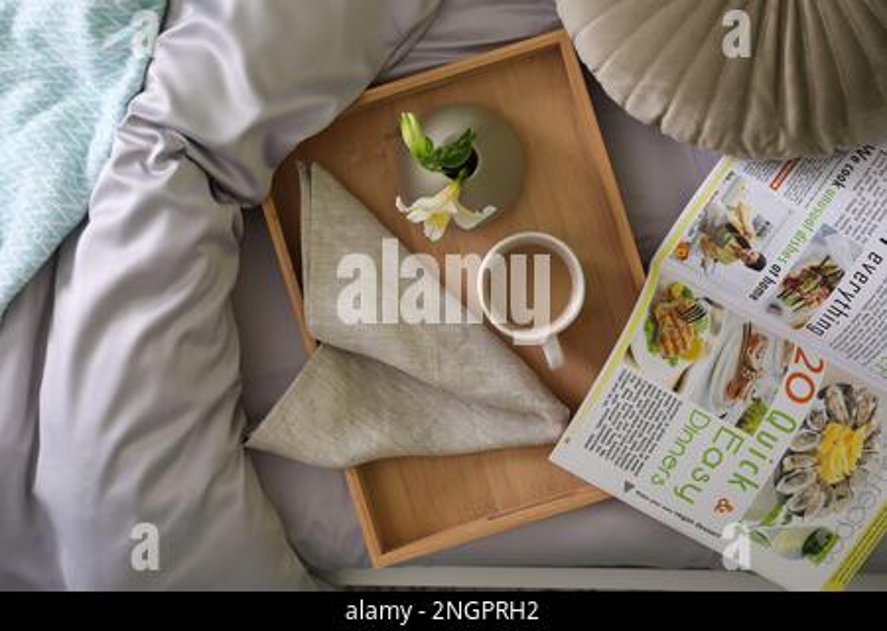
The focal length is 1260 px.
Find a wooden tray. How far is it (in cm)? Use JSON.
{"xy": [545, 206], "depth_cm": 108.4}
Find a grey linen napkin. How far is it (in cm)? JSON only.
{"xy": [393, 363], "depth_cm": 106.1}
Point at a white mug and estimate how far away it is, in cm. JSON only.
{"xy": [560, 320], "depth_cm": 103.9}
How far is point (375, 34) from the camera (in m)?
1.073
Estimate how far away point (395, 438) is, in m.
1.065
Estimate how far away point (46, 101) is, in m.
1.090
